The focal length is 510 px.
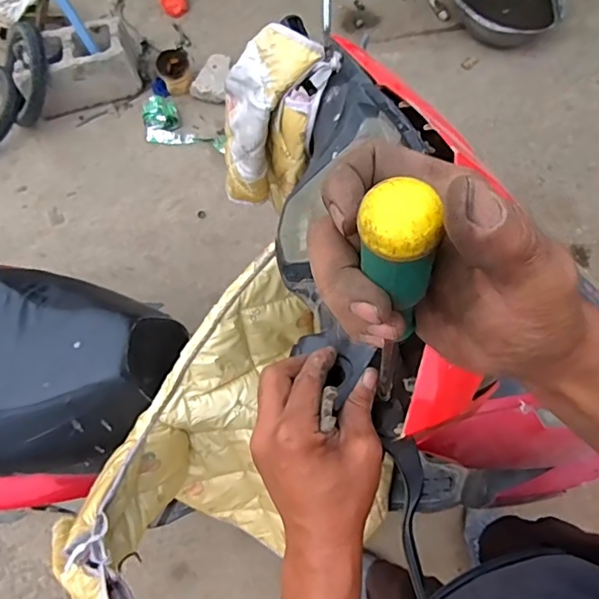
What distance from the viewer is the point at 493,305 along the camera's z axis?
7.71 inches

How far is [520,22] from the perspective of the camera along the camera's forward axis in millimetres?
1368

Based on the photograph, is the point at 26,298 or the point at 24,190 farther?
the point at 24,190

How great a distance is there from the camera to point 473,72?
141.7cm

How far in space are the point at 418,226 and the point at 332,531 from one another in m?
0.23

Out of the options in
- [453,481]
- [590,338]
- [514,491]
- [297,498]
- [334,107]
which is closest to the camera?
[590,338]

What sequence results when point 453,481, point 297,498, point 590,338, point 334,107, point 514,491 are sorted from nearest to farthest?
point 590,338
point 297,498
point 334,107
point 514,491
point 453,481

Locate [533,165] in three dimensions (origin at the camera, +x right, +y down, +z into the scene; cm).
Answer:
(61.7, -35.3, 133.0)

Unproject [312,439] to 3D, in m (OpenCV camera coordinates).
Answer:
(0.009, 0.087, 0.319)

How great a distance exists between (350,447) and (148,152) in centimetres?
139.1

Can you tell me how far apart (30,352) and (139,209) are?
0.81 meters

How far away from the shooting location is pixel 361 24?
1515mm

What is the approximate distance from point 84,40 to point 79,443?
118.1cm

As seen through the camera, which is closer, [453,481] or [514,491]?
[514,491]

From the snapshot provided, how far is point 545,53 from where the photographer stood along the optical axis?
135.3 cm

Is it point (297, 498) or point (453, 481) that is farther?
point (453, 481)

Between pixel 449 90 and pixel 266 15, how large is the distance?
606mm

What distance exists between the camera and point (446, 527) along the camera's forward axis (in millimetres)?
1154

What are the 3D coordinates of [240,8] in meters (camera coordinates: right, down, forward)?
(-0.182, -0.899, 1.598)

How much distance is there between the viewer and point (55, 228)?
1.47 m

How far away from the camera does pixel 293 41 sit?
1.698 ft

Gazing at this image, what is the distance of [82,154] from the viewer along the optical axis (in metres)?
1.54

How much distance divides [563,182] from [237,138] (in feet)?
3.37
